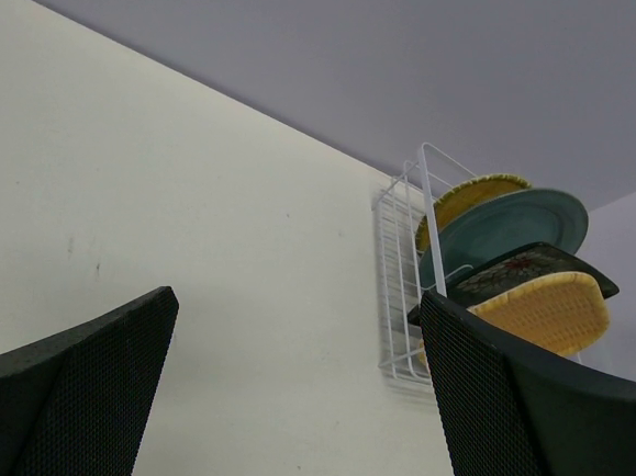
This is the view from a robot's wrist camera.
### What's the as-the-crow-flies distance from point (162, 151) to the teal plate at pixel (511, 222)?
Roughly 41.6 cm.

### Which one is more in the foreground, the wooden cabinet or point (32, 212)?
This image doesn't seem to have a wooden cabinet in it.

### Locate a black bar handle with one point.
This photo doesn't show any black bar handle.

